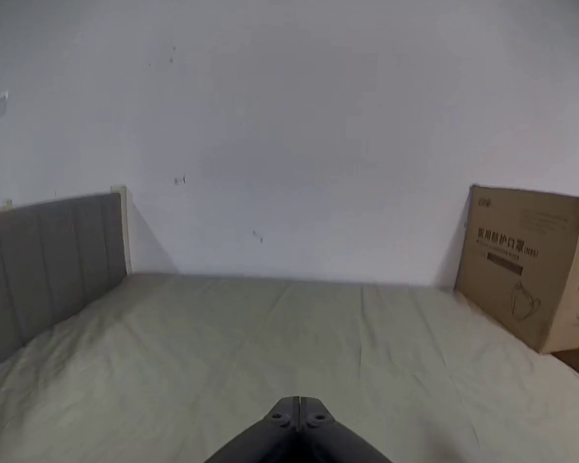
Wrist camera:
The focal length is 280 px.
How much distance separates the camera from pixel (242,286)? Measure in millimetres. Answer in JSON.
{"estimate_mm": 999}
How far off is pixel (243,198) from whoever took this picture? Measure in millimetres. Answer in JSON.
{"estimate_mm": 1096}
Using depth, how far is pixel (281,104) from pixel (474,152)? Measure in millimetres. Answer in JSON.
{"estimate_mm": 869}
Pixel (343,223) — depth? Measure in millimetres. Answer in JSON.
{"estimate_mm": 1113}
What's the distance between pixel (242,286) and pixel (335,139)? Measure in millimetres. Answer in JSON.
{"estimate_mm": 671}
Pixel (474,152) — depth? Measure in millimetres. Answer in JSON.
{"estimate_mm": 1054}
